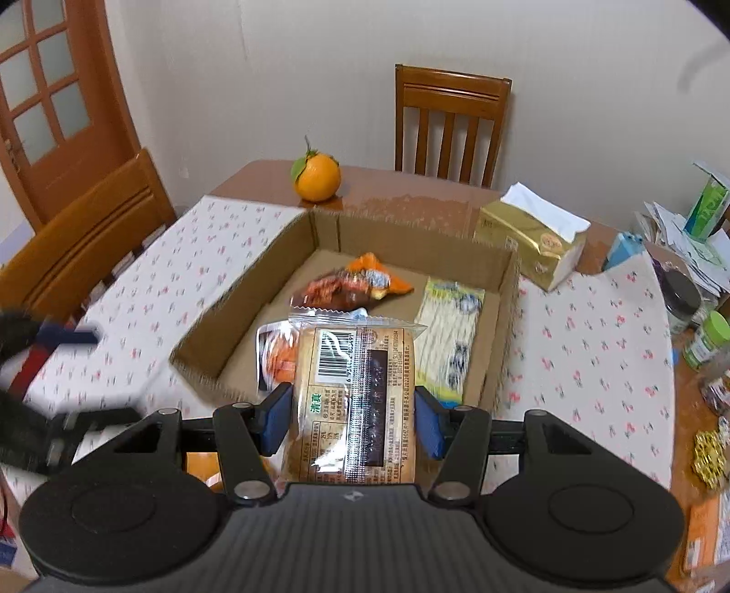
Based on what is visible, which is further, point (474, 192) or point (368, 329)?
point (474, 192)

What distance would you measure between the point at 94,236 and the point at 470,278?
0.604 metres

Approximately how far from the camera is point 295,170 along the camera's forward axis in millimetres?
505

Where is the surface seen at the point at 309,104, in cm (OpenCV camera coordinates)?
(-18.2, -83.2, 116.3)

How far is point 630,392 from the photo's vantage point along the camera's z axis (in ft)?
0.921

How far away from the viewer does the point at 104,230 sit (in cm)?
47.3

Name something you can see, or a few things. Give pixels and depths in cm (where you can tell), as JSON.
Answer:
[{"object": "clear-wrapped bread pack", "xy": [356, 402]}, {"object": "shallow cardboard box", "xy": [502, 319]}, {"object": "gold tissue pack", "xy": [534, 237], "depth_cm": 36.8}, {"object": "orange", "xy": [317, 177], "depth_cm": 49.8}, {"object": "yellow-green pack", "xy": [452, 333], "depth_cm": 31.5}, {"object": "orange-brown snack bag", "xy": [351, 285], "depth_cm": 35.6}]

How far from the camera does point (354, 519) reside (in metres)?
0.050

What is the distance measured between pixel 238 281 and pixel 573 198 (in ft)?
4.094

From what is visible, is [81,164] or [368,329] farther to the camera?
[81,164]

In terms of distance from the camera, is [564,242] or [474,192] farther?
[474,192]

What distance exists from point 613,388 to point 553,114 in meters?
1.012

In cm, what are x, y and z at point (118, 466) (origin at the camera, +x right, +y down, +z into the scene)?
(-5.1, 3.3, 5.5)

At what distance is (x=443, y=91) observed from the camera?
0.903 meters

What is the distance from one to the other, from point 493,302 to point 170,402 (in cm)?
36.9

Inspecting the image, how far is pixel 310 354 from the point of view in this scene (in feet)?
0.465

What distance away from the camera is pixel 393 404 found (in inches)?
5.07

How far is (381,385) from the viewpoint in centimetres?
13.3
